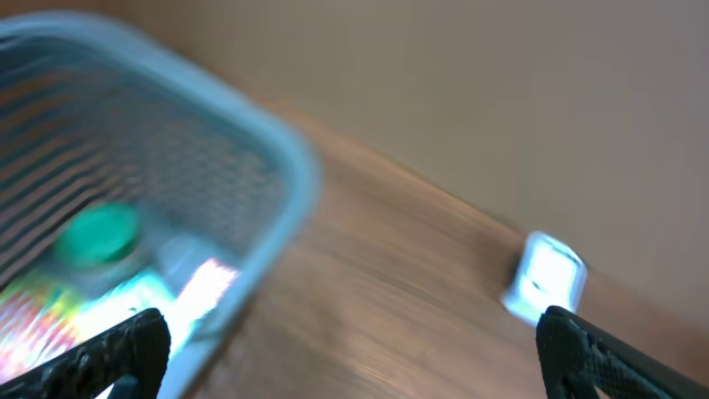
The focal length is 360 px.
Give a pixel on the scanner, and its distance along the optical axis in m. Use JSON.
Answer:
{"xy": [545, 276], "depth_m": 0.582}

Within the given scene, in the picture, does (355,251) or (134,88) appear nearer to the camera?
(134,88)

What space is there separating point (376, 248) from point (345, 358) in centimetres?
18.4

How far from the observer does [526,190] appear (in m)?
0.642

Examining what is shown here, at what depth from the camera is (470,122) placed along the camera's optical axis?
0.588m

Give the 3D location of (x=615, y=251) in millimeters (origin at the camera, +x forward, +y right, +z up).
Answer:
(665, 484, -94)

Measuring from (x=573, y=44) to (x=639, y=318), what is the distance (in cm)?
54.4

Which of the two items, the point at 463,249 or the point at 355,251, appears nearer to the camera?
the point at 355,251

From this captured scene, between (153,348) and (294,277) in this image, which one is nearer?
(153,348)

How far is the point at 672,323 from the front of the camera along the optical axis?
0.687 metres

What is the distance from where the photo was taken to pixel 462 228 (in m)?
0.680

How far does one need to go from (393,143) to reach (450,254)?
230 mm

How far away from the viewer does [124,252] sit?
39.6 cm

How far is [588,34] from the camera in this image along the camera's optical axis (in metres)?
0.429

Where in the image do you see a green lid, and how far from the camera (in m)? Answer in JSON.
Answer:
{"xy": [100, 235], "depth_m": 0.384}

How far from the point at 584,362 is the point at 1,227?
1.658ft

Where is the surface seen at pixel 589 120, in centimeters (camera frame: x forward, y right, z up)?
(50.5, 33.1, 11.4)

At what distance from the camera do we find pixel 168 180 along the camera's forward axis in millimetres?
412

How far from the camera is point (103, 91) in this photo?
1.112 ft
